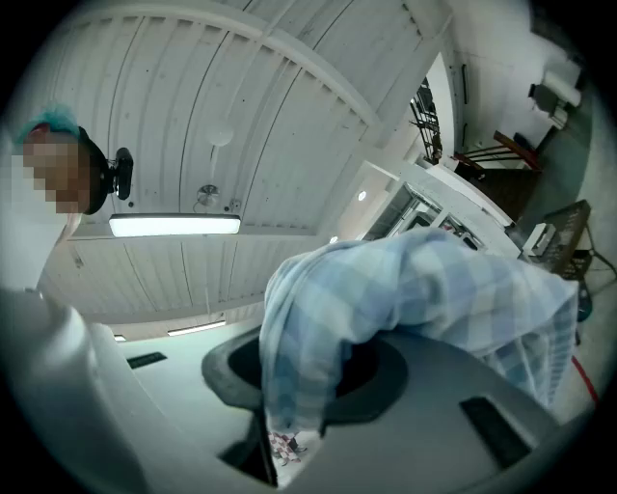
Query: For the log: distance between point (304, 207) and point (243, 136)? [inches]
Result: 53.5 in
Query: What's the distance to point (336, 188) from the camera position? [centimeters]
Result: 236.6 cm
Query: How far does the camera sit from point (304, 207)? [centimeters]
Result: 231.8 cm
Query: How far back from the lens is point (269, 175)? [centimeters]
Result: 165.1 cm
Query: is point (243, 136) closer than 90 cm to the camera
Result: No
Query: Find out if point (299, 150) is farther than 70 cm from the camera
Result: Yes
